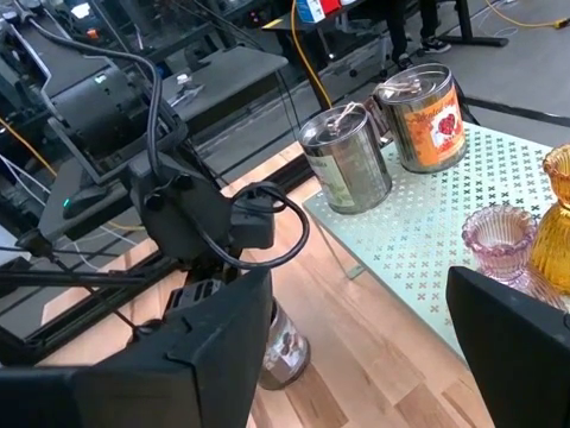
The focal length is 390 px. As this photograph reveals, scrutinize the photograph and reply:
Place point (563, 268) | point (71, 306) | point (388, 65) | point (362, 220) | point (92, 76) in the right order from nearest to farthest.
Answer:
point (563, 268), point (92, 76), point (362, 220), point (71, 306), point (388, 65)

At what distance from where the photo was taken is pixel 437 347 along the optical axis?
0.40 meters

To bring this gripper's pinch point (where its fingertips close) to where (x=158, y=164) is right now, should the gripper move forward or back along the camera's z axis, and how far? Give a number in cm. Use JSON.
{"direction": "forward", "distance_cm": 19.2}

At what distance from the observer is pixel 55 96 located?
1.141 ft

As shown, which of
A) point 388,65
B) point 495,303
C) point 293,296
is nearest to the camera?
point 495,303

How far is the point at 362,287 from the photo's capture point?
1.674 ft

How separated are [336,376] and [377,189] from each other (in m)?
0.21

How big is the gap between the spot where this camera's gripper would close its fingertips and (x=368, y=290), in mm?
411

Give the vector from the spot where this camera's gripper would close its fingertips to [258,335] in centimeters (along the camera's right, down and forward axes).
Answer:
(-3.0, 1.0, -1.5)

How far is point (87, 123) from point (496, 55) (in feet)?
9.81

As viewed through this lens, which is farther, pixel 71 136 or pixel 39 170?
pixel 39 170

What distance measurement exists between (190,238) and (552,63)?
2708 millimetres

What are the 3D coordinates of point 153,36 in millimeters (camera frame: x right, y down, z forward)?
(-1124, -1540, 3470)

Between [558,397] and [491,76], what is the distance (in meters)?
2.84

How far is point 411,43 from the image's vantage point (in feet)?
10.83

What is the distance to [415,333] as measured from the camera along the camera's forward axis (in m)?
0.42

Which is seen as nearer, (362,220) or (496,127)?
(362,220)

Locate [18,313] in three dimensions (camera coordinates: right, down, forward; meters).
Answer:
(-1.828, 0.686, 2.875)

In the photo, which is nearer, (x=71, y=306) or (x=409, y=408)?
(x=409, y=408)

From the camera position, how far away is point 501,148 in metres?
0.38

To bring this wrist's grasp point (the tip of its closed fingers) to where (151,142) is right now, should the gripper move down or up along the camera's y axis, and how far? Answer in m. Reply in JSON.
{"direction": "up", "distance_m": 0.072}

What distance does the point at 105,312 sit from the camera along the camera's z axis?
73.8cm

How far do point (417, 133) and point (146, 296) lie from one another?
572 millimetres

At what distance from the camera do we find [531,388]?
0.07 metres

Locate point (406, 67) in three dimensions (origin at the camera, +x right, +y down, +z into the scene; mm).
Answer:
(1003, -1208, 3061)

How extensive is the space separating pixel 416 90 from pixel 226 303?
35.5 centimetres

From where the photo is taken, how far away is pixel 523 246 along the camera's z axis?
18.3 cm
